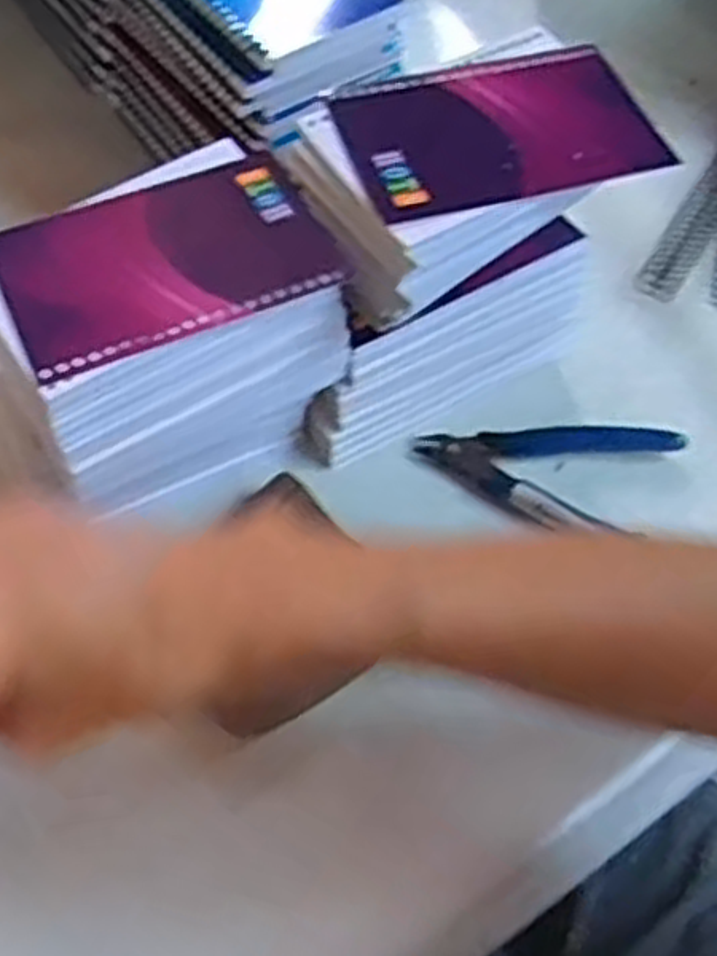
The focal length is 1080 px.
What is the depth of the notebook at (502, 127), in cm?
44.7
